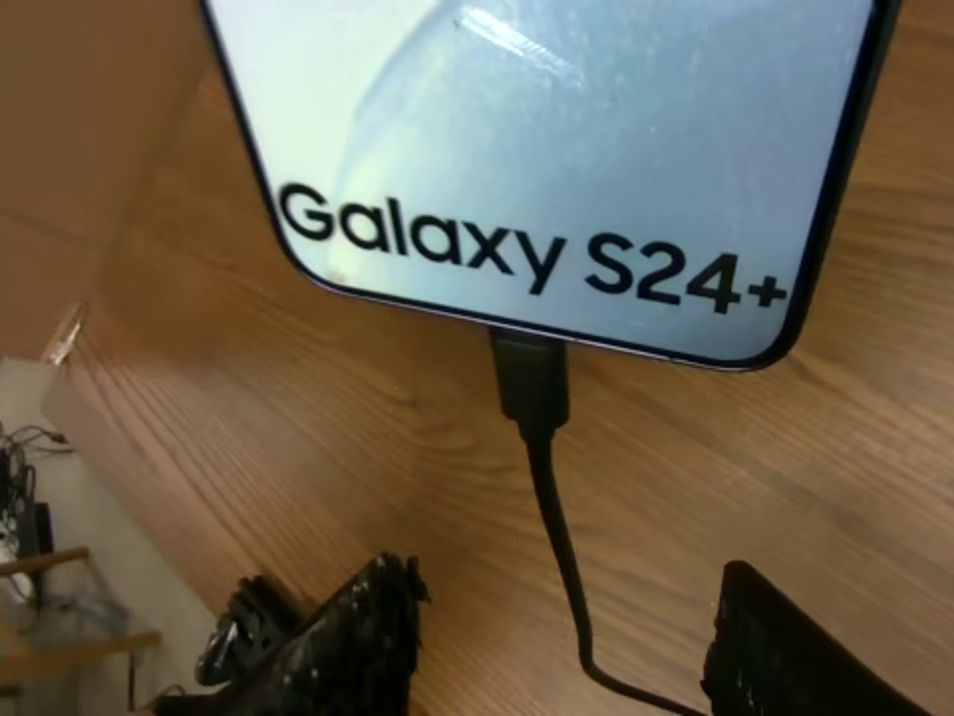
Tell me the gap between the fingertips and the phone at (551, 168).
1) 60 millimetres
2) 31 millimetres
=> 1
